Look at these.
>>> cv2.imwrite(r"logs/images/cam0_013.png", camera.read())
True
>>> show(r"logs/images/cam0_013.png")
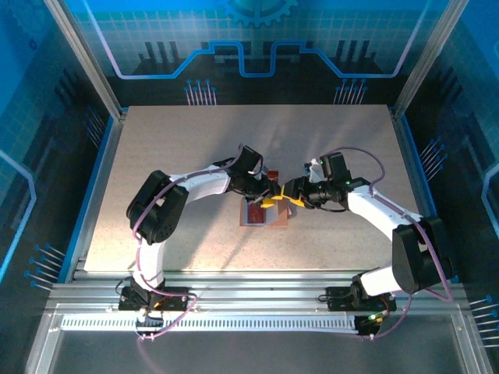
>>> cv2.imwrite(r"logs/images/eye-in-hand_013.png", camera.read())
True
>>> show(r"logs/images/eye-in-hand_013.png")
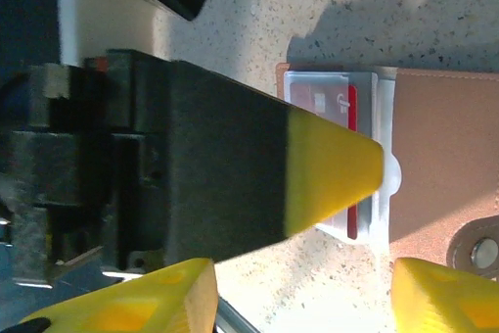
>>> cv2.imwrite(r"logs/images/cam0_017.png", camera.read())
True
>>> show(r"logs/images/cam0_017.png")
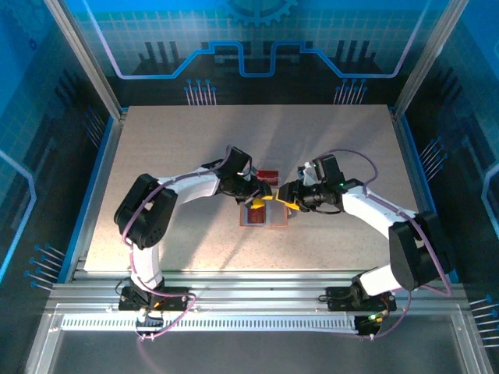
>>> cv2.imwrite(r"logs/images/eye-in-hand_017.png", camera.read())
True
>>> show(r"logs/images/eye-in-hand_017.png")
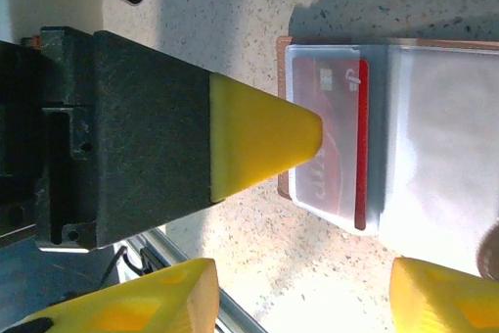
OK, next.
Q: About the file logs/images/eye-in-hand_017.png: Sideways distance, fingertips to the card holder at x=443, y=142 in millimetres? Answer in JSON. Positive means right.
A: {"right_mm": 57}
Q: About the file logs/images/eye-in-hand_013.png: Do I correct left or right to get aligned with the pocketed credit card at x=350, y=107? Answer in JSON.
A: {"answer": "right"}
